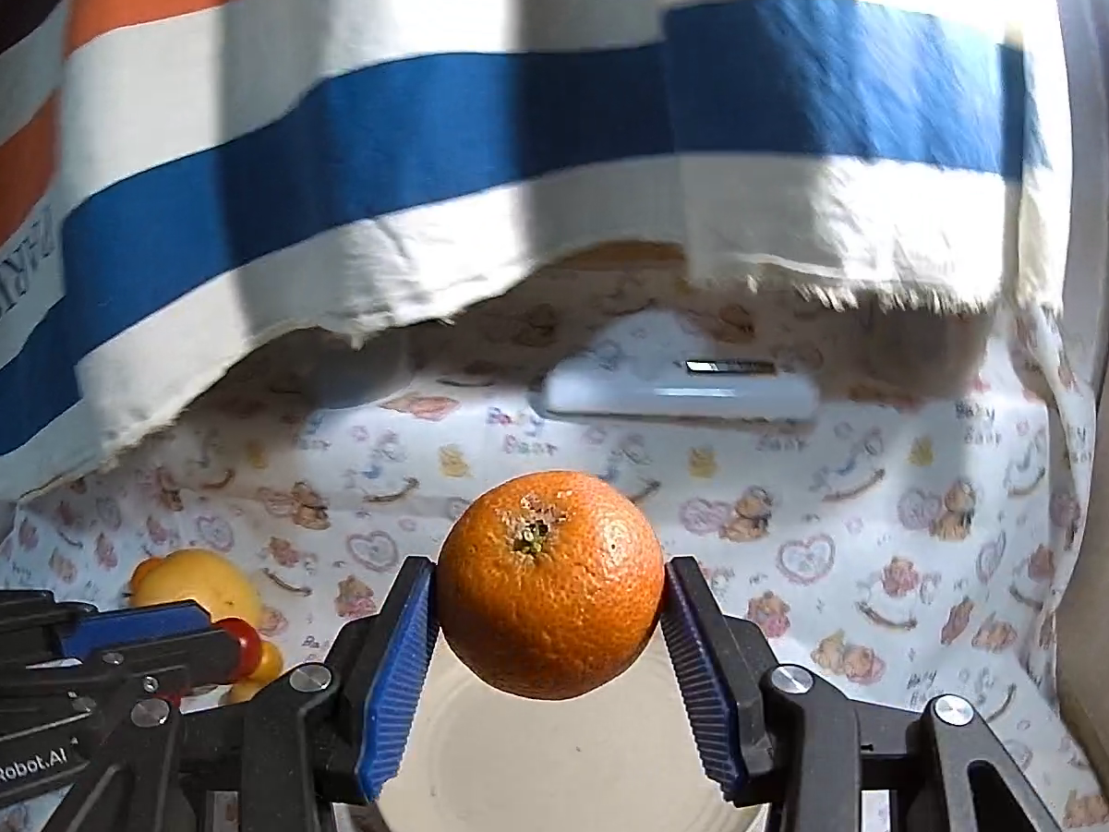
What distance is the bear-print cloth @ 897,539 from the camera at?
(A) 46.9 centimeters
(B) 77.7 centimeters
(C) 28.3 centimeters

C

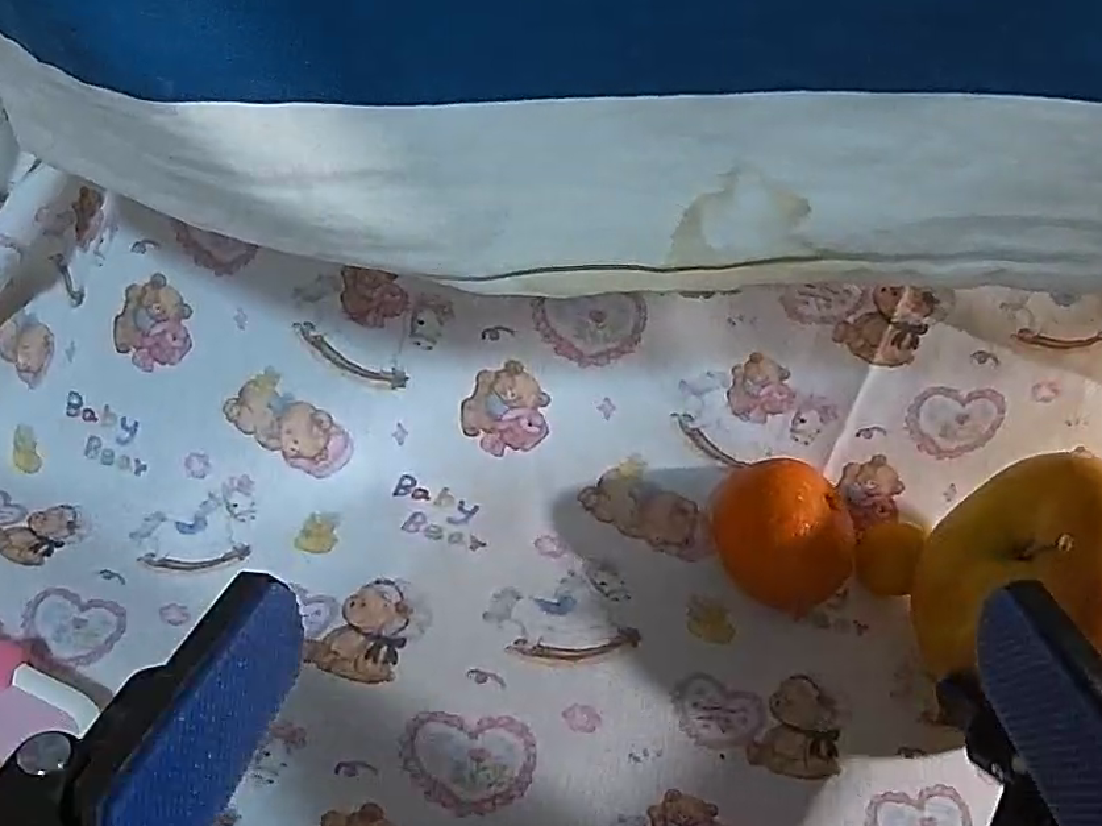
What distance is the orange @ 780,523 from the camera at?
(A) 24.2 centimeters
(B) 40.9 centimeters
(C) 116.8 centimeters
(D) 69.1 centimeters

A

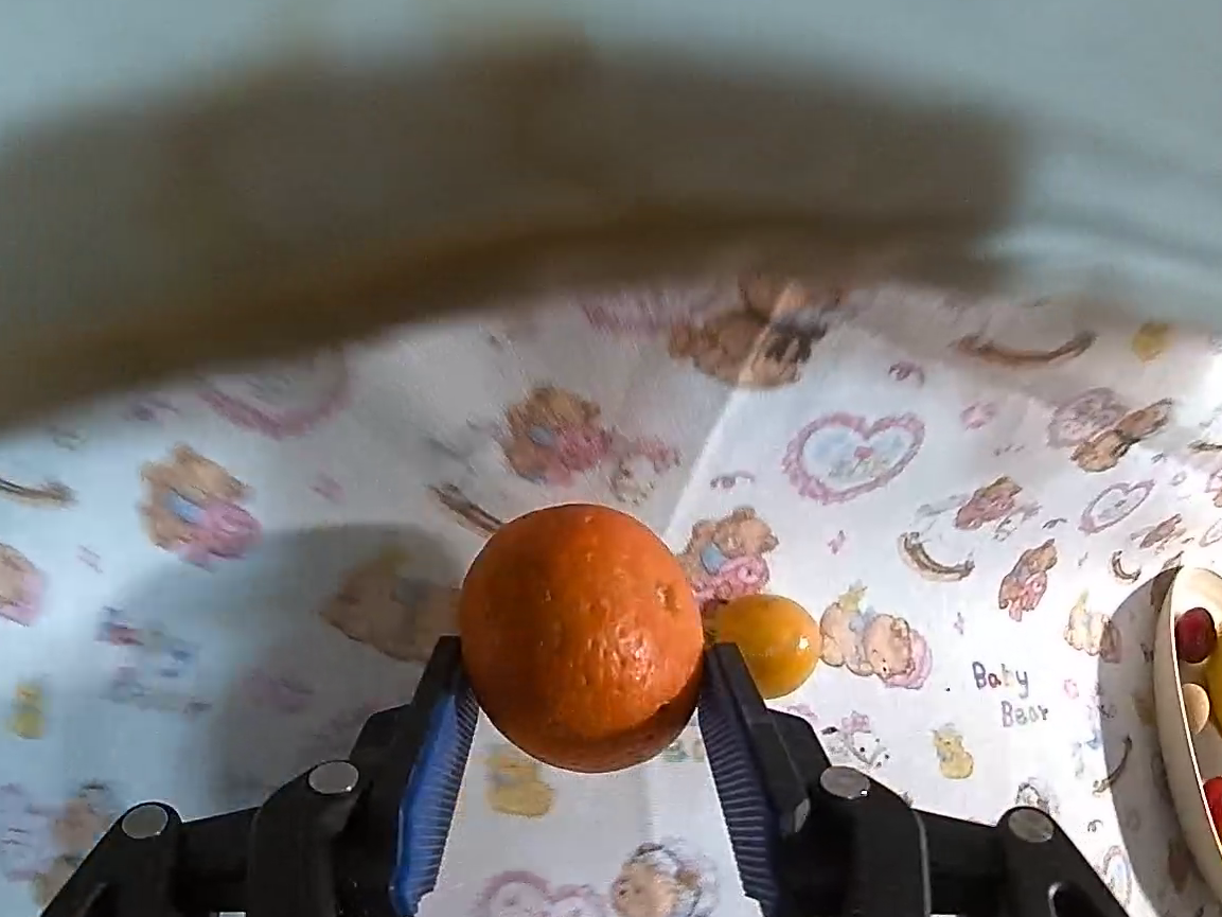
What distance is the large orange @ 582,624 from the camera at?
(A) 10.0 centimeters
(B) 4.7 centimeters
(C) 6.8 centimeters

A

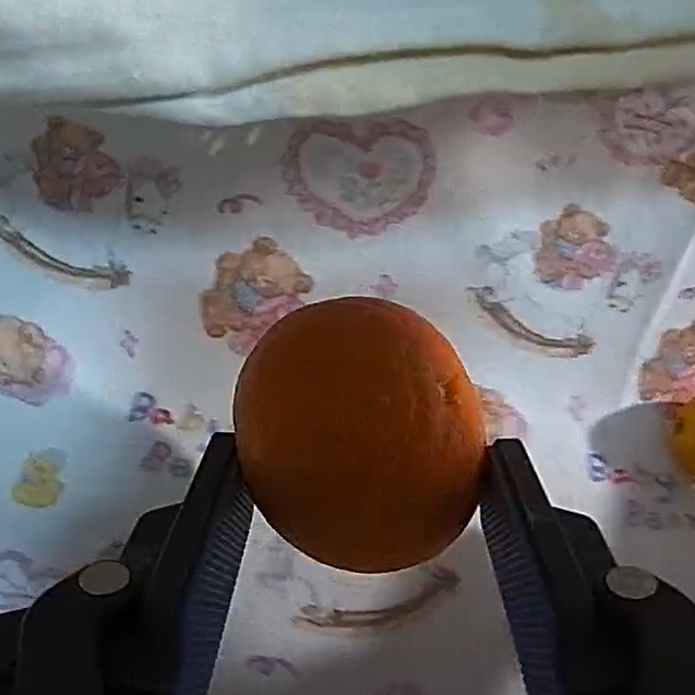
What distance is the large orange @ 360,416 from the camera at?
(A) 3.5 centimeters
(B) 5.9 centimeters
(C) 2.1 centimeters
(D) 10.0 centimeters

D

